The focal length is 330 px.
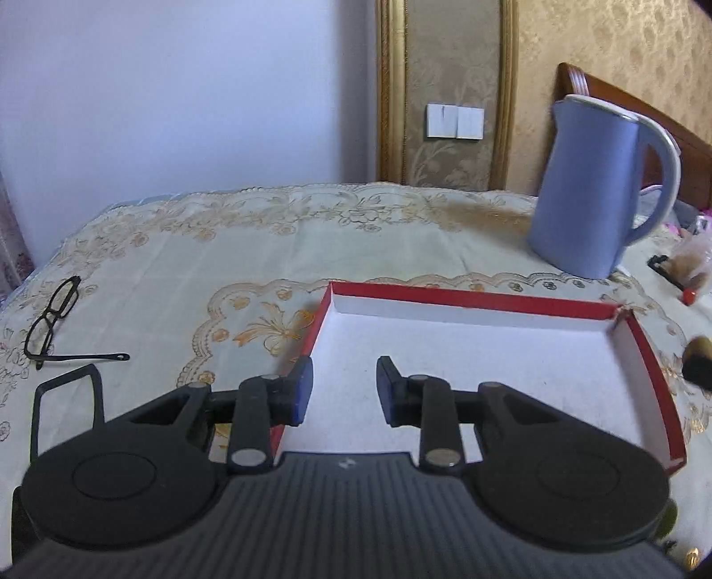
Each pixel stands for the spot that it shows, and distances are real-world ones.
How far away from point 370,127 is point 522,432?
0.855 m

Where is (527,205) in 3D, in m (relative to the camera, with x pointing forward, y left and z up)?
(0.549, -0.341, 0.143)

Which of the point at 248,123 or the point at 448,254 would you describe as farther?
the point at 248,123

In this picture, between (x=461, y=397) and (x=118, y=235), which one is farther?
(x=118, y=235)

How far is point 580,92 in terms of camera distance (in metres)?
0.727

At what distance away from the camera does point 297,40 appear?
2.184ft

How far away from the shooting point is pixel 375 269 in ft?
1.251

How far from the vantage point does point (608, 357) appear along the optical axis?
0.809 ft

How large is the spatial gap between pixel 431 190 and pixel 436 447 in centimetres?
58.0

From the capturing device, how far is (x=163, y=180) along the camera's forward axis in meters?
0.789

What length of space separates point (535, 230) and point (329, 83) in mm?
636

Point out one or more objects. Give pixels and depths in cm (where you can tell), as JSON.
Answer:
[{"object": "blue kettle", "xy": [592, 187], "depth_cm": 30.9}, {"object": "white floor", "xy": [475, 371], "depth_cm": 25.4}, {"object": "fruit", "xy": [699, 348]}]

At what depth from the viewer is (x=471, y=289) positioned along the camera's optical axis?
347 millimetres

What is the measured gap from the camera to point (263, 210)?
51.8 centimetres

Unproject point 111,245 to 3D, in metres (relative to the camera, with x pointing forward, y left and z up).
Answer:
(0.447, 0.390, 0.060)

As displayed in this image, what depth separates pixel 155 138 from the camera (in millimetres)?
719

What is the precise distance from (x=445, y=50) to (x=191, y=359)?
2.795 feet
